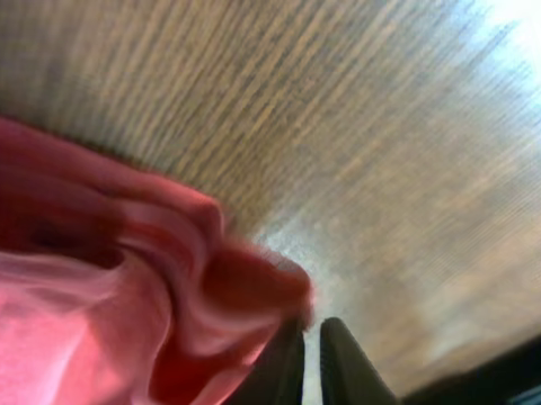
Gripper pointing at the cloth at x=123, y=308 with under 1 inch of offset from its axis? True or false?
False.
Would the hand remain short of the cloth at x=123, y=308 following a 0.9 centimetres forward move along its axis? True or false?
True.
